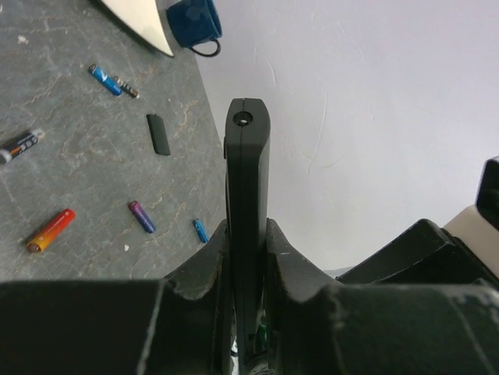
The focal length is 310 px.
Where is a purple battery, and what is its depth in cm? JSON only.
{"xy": [136, 208], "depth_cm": 33.4}
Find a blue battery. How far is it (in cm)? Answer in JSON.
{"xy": [99, 74], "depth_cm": 32.8}
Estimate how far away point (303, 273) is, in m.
0.08
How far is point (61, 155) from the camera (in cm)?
26.1
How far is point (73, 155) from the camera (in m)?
0.27
